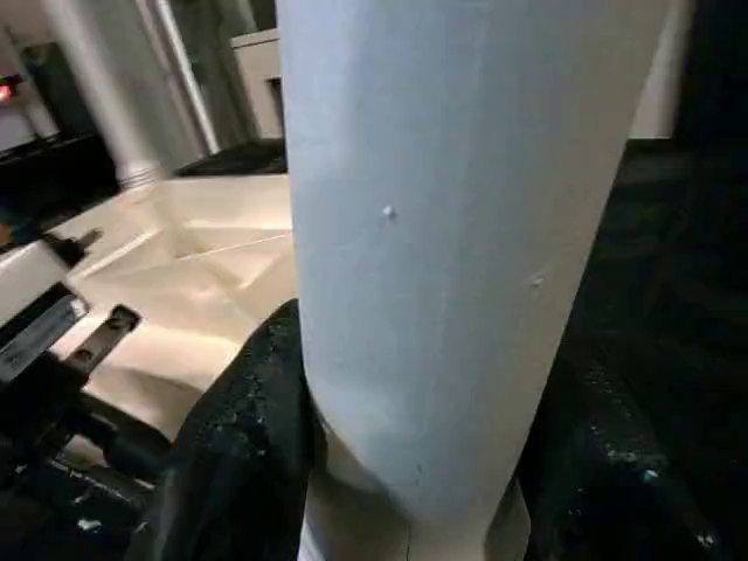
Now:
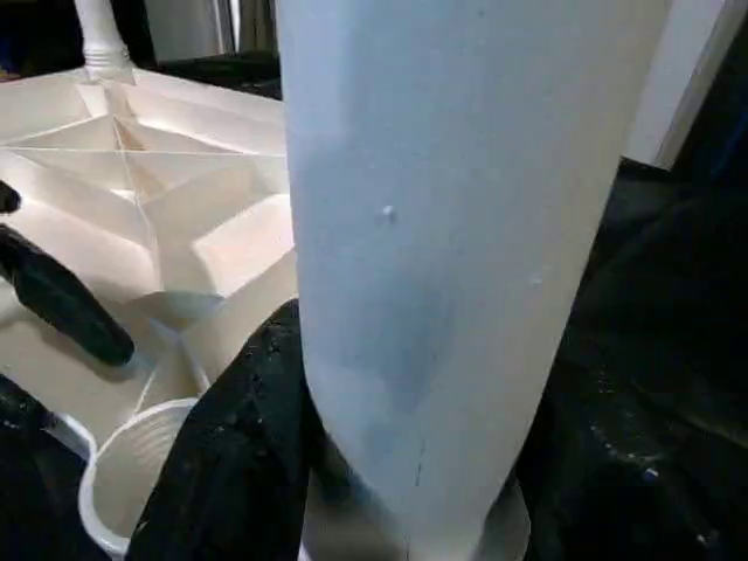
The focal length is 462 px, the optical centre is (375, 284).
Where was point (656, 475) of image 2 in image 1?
on the gripper
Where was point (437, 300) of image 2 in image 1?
moved
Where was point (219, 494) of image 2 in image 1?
on the gripper
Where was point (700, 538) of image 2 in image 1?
on the gripper
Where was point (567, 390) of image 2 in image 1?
on the gripper
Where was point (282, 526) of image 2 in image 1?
on the gripper
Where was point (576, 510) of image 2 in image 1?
on the gripper
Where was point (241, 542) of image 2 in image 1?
on the gripper
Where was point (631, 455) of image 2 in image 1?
on the gripper
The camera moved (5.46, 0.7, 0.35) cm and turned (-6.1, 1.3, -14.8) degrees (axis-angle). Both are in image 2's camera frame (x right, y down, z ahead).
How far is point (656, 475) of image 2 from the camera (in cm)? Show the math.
Match in image 1: it moves with the camera, so can't triangulate
Depth by eye ≈ 5.6 cm
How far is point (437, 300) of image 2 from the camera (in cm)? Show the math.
Match in image 1: it moved, so can't triangulate
Depth by eye ≈ 5.3 cm
